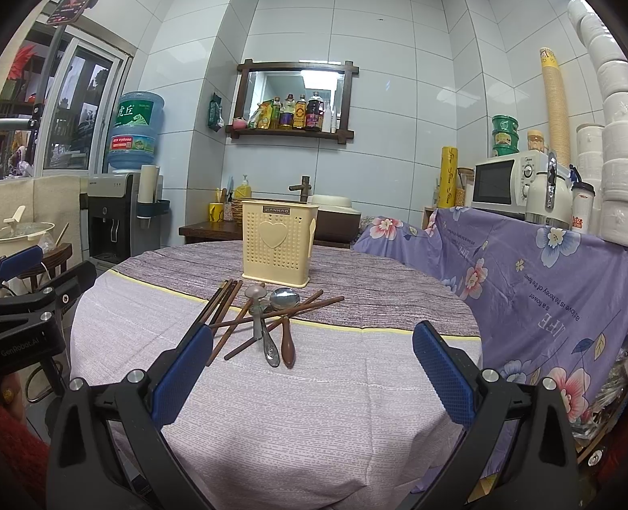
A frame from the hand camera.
Operator: Quick one: depth of the surface at (238, 252), in centimetres?
Robot: ~67.0 cm
Operator: Give me the depth of the surface at (320, 230). Report lengths in centimetres.
Robot: ~100.4 cm
Operator: I need the actual distance from the surface at (447, 272) to the surface at (320, 230), not the on-screen one. Report lengths in centimetres.
Robot: ~59.4 cm
Operator: How far is the surface at (447, 272) from where the picture was taken, in centimetres?
Robot: ~98.7 cm
Operator: farther from camera: the surface at (302, 312) or the surface at (243, 160)?
Robot: the surface at (243, 160)
Operator: How far would I have to move to get from the surface at (302, 312) to the surface at (243, 160) in a straight line, in centimetres?
Robot: ~130.7 cm
